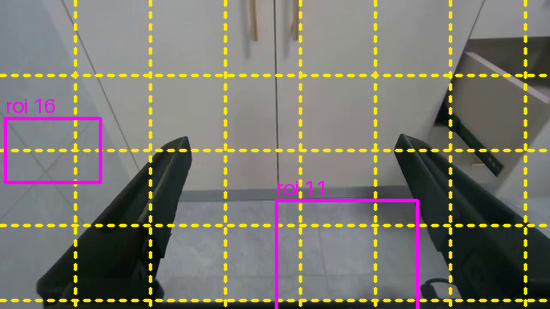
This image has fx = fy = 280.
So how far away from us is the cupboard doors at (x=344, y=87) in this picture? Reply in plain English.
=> From the viewpoint of this photo, the cupboard doors at (x=344, y=87) are 0.664 meters away.
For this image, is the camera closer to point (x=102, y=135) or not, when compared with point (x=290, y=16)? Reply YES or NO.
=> NO
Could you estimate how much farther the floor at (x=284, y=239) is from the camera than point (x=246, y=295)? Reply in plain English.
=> The depth of the floor at (x=284, y=239) minus the depth of point (x=246, y=295) comes out to 0.130 meters.
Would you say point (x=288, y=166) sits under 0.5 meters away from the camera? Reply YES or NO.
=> NO
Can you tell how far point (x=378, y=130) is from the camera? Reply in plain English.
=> From the lens, point (x=378, y=130) is about 0.747 meters away.
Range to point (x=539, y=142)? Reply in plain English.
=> Point (x=539, y=142) is at a depth of 0.458 meters.
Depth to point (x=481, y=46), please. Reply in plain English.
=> From where the picture was taken, point (x=481, y=46) is about 0.614 meters away.
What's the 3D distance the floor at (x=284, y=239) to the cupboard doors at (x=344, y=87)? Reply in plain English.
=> The segment joining the floor at (x=284, y=239) and the cupboard doors at (x=344, y=87) has a length of 0.509 meters.
